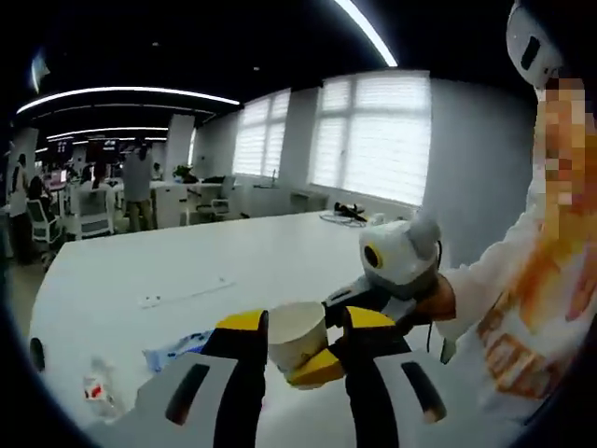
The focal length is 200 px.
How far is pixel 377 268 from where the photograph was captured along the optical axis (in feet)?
0.59

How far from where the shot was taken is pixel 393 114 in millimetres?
2049

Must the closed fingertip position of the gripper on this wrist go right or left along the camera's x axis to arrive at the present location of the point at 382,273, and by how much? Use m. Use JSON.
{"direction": "right", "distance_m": 0.077}

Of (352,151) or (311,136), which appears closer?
(352,151)

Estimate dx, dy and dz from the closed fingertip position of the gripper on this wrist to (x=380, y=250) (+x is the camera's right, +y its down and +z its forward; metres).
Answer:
(0.070, -0.026, 0.045)

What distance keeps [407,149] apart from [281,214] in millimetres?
1659

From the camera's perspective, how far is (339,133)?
8.520ft

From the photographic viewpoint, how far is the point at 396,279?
0.512 ft

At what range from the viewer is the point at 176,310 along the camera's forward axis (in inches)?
14.44

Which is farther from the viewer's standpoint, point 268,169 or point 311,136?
point 268,169

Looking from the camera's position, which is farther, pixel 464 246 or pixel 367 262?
pixel 464 246

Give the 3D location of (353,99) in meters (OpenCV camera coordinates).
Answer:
(0.680, -1.761, 2.362)

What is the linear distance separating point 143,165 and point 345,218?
2569 mm

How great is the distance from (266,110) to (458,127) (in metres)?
3.48

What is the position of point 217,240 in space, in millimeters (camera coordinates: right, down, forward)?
(-395, 77, 831)

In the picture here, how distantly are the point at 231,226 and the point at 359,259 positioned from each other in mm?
697

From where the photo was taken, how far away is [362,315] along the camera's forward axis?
0.319 feet

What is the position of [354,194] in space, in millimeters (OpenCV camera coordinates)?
(640, -376, 2530)

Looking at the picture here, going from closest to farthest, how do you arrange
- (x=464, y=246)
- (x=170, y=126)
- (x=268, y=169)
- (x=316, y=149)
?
(x=464, y=246)
(x=316, y=149)
(x=268, y=169)
(x=170, y=126)

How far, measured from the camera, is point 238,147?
14.060 feet

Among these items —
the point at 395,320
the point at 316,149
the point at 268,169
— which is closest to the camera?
the point at 395,320

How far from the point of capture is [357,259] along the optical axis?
0.83 m

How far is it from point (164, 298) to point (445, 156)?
8.328 feet

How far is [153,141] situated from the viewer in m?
4.44

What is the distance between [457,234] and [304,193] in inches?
78.89

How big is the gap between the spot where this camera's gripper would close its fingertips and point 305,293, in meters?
0.45

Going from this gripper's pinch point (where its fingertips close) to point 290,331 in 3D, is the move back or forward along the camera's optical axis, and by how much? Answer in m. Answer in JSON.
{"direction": "forward", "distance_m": 0.021}
